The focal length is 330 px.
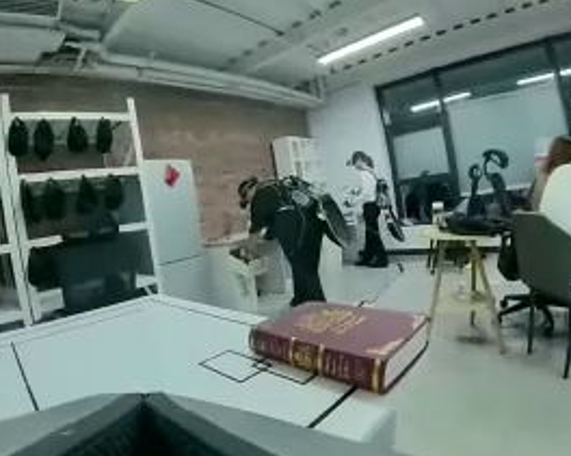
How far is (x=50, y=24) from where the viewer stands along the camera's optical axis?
173.8 centimetres

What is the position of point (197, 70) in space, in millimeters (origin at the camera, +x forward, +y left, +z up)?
(3160, 818, 1667)

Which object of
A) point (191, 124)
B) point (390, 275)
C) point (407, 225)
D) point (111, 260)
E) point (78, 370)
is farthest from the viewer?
point (407, 225)

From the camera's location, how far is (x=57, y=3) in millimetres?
1620

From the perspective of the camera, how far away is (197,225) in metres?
2.680

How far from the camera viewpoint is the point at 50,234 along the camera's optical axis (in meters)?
1.686

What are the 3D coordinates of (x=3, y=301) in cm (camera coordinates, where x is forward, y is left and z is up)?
(170.2, 196.5, -55.6)

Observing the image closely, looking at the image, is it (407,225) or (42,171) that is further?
(407,225)

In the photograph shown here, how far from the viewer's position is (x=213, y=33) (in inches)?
125.73

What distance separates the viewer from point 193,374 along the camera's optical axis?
43.8cm

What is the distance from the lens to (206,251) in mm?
3015

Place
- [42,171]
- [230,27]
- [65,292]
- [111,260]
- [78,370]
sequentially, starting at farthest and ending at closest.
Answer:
[230,27] → [42,171] → [111,260] → [65,292] → [78,370]

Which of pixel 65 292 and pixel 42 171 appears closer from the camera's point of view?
pixel 65 292

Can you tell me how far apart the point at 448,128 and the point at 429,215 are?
4.119ft

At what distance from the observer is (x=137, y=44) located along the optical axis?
9.559 feet

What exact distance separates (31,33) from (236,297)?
2.898 meters

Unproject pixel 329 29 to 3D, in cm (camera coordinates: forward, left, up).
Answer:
(330.3, -57.9, 204.8)

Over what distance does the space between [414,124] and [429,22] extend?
1505 millimetres

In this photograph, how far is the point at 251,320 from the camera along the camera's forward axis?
0.662 m

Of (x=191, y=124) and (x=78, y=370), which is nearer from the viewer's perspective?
(x=78, y=370)

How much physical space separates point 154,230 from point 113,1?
1.978 m

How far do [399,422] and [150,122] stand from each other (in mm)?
3238

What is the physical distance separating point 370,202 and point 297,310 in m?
4.065
